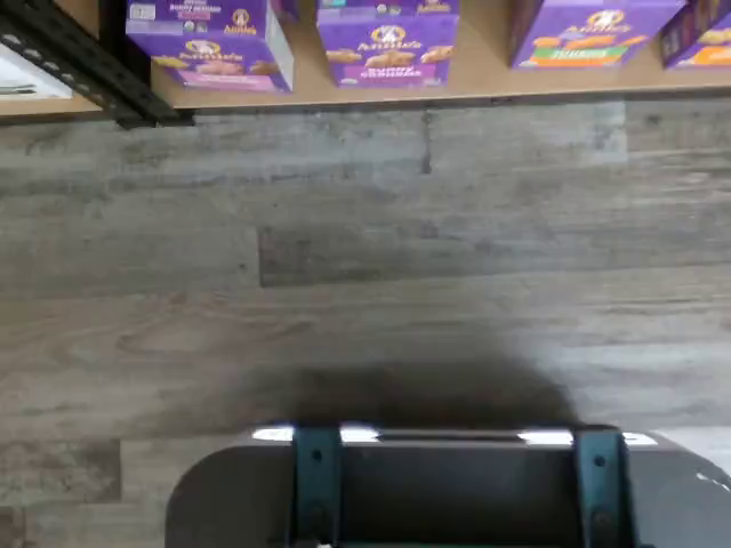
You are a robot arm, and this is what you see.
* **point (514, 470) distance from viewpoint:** 60 cm.
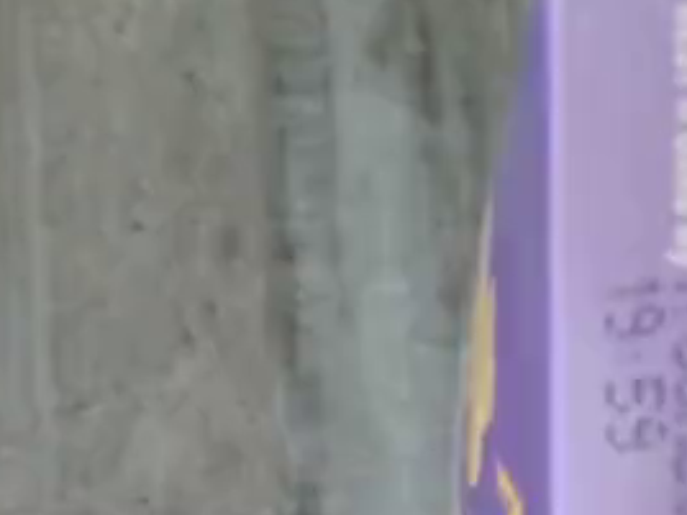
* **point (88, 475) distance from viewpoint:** 39 cm.
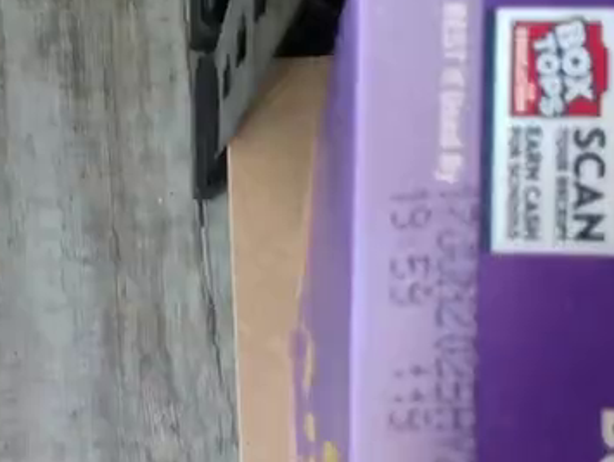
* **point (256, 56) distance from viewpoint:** 23 cm.
